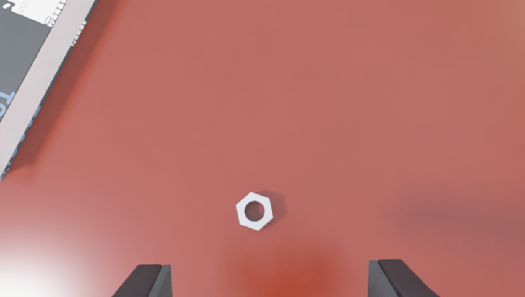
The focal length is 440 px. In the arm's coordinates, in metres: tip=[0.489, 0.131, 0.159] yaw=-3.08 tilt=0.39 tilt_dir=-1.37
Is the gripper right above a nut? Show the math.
Nut: at (244, 205)
Going straight down, the gripper lands at: (277, 266)
Gap right in the image ≈ -0.018 m
Gap up in the image ≈ 0.036 m
Image right, in the arm's axes = (cos(yaw), sin(yaw)) = (cos(-3.08), sin(-3.08)) = (-0.998, -0.062)
Image up, in the arm's axes = (-sin(yaw), cos(yaw)) = (0.062, -0.998)
Move = gap right · image right + gap up · image up = -0.018 · (-0.998, -0.062) + 0.036 · (0.062, -0.998) = (0.020, -0.035) m
New position = tip + move = (0.489, 0.131) + (0.020, -0.035) = (0.509, 0.096) m
Length of the move = √(0.020² + (-0.035)²) = 0.040 m
Lined up (within 0.02 m)? 0.040 ≥ 0.02, so no
